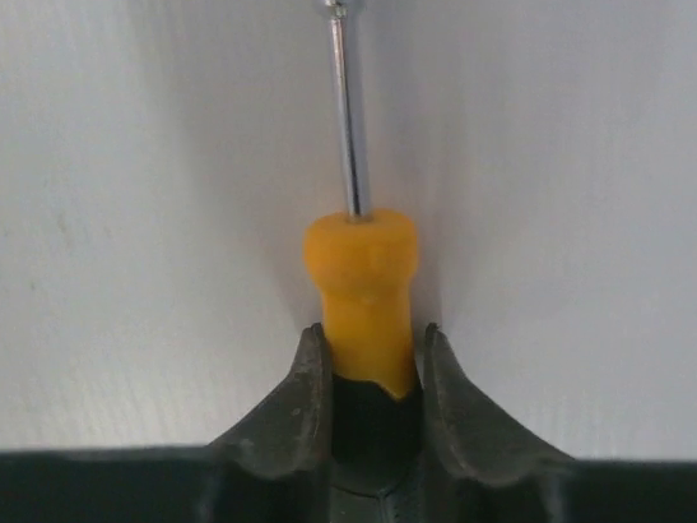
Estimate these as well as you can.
how far away is point <356, 405> from the camera in this shot
Tell me briefly. Answer: Roughly 125 millimeters.
Let me know whether point <143, 110> is farther from the camera than 300 millimeters. Answer: no
Measured from the camera, is point <280, 12> farther than point <292, 434>? Answer: yes
Camera-to-point <431, 336> range? Answer in a sentence. Answer: Point <431, 336> sits about 131 millimeters away.
How much farther from the viewer is point <5, 279> than point <598, 142>? Answer in a sentence. Answer: Point <5, 279> sits 31 millimeters further back.
distance point <143, 110> and point <292, 434>
Tell me briefly. Answer: Around 89 millimeters, point to point.
what is distance between point <5, 279> and point <356, 405>
Answer in a sentence. Answer: It's about 103 millimeters.
